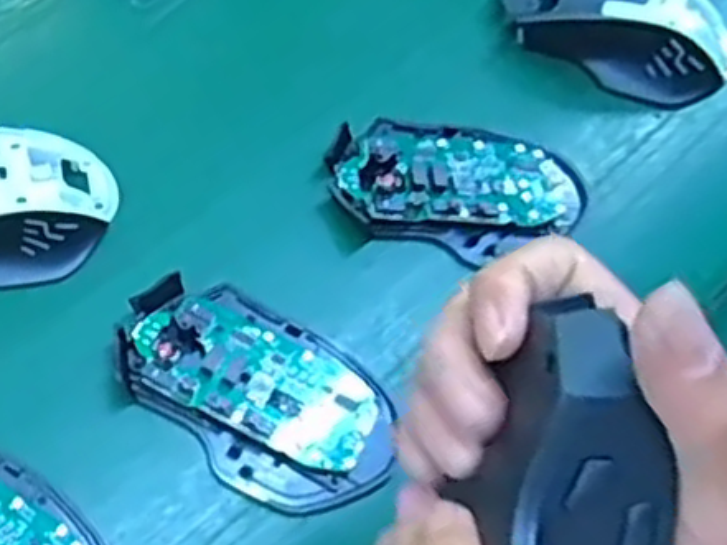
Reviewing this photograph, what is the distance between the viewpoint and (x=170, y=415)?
0.386 meters

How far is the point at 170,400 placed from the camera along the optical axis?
38.5 centimetres

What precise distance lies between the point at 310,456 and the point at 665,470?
164mm

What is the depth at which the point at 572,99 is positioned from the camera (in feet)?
1.729

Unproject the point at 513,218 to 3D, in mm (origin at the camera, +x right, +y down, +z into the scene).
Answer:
(60, -24, 469)

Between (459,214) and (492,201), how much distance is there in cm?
2.0

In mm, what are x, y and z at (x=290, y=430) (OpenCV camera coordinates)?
(-30, 61, 388)

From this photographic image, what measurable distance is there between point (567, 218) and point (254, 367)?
0.168 meters

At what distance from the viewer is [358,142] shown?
47.9 cm

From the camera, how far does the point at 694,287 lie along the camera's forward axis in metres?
0.493

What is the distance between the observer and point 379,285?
44.5 centimetres

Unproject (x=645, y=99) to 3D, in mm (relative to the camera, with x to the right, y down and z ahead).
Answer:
(129, -85, 534)

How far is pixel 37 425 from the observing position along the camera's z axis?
0.372 m

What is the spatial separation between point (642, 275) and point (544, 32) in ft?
0.432

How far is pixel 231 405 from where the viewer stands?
384 millimetres

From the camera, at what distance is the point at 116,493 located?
0.364 metres

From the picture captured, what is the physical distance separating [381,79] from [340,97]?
23mm
